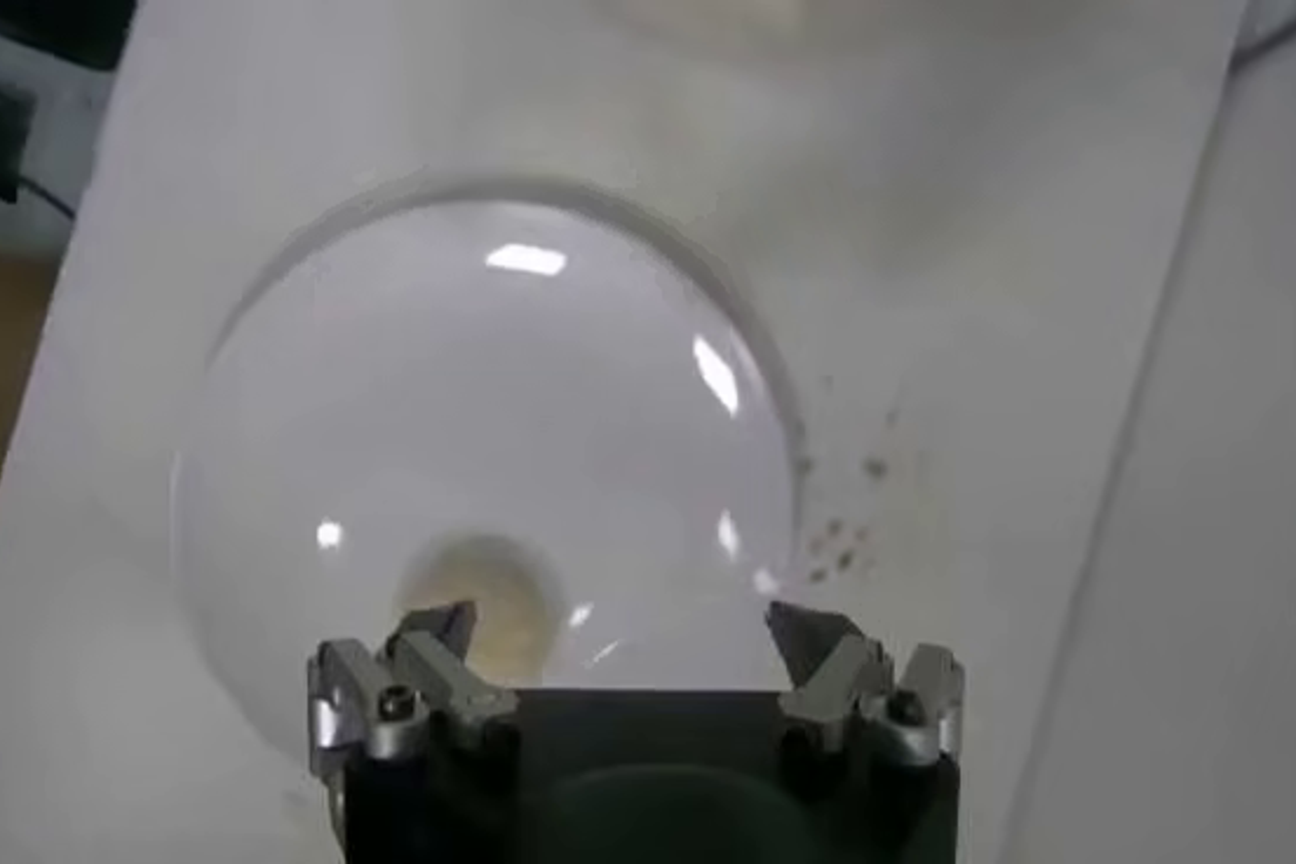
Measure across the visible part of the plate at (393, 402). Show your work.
True size: about 33.4 cm
Opposite edges: (173, 497), (796, 411)
Size in the image = sqrt((796 - 173)^2 + (497 - 411)^2) = 629 px
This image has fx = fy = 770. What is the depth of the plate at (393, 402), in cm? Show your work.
Depth = focal length * true size / size in the image = 770 * 33.4 / 629 = 40.9 cm
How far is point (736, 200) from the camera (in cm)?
42.2
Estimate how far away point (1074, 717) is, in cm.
44.1
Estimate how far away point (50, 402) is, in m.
0.380
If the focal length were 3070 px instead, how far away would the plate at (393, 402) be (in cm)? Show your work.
Depth = focal length * true size / size in the image = 3070 * 33.4 / 629 = 163.0 cm
